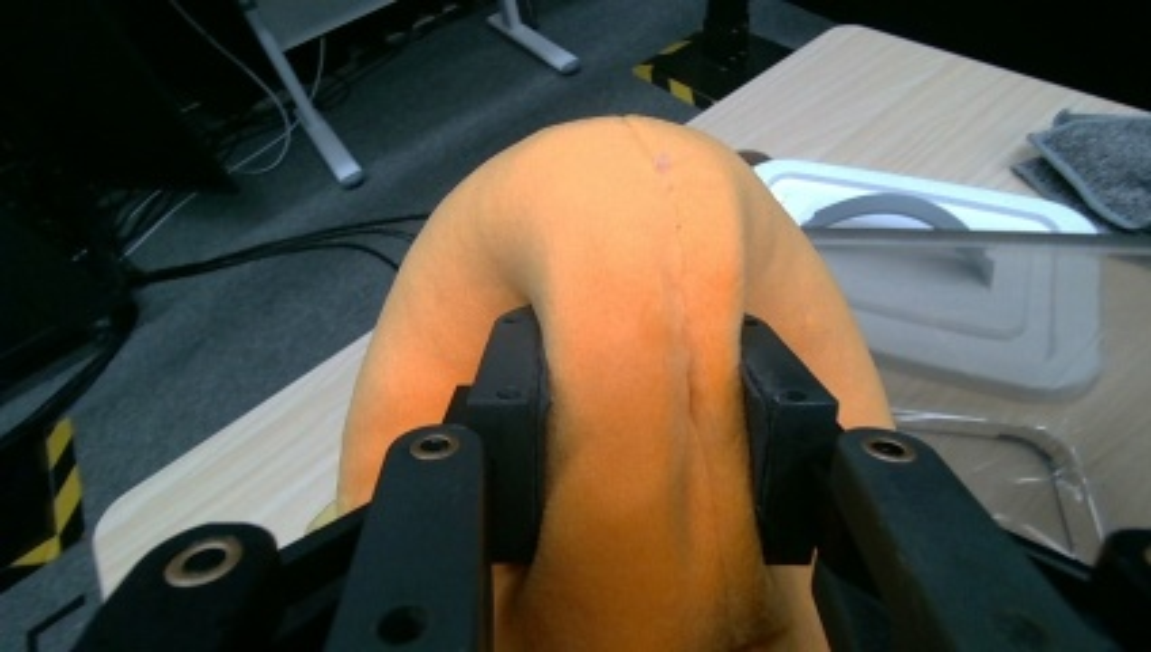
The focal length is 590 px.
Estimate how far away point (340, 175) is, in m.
1.621
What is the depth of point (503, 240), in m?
0.103
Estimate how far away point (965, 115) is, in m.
0.499
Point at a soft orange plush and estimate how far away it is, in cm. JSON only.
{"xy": [617, 224], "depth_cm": 9.0}
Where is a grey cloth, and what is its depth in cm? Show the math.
Position in the image: (1089, 172)
Opposite edges: (1081, 211), (1084, 116)
Apparent span = √((1084 - 1081)² + (211 - 116)²) = 95 px
Actual span ≈ 7.1 cm
Distance = focal length · actual span / apparent span = 590 · 7.1 / 95 = 44.1 cm
